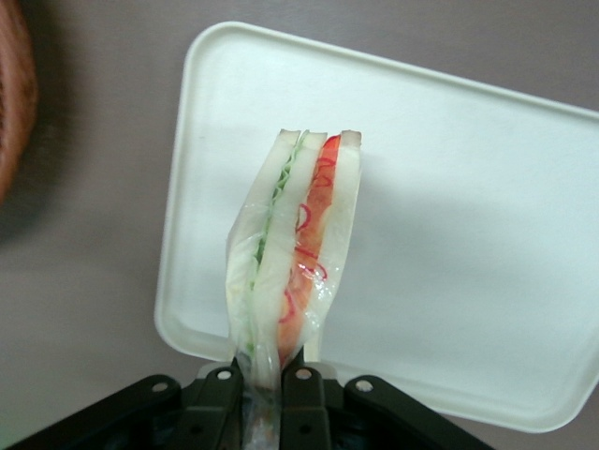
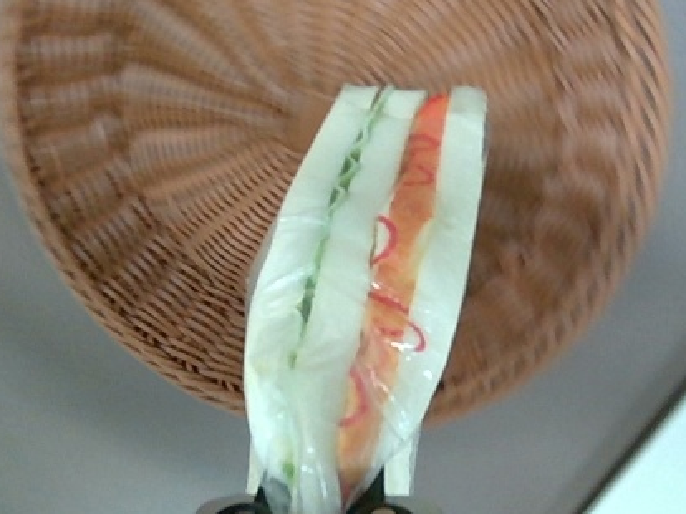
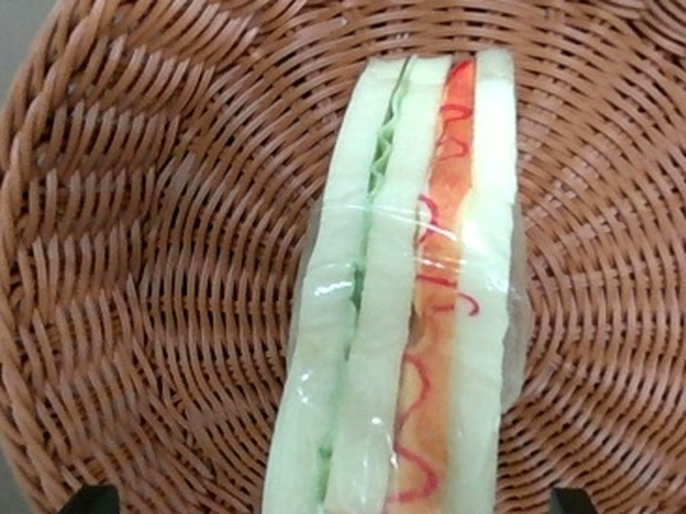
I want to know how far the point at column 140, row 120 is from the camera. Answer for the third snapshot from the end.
~10.7 inches.

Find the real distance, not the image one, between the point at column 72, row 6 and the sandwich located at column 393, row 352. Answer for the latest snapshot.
~5.2 inches.

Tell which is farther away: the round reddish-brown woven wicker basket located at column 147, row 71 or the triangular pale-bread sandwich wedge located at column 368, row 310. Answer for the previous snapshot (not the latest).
The round reddish-brown woven wicker basket.

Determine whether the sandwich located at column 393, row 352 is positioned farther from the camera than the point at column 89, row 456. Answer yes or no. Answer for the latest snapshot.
No.

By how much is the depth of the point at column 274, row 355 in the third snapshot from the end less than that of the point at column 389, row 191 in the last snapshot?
2.6 inches.

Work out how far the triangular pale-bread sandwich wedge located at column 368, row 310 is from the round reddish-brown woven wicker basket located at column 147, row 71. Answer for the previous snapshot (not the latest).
~9.2 inches.

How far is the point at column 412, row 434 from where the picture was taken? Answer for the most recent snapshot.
~6.0 inches.

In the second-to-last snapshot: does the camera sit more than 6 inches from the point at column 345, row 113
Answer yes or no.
Yes.

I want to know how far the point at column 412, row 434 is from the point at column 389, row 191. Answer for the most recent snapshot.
~2.6 inches.

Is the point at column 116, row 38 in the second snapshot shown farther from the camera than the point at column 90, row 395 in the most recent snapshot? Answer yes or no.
Yes.

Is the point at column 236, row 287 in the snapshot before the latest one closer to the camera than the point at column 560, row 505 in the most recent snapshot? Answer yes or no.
No.

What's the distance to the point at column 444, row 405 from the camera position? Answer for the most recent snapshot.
~6.2 inches.

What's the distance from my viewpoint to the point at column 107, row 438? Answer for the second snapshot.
~16.9 inches.

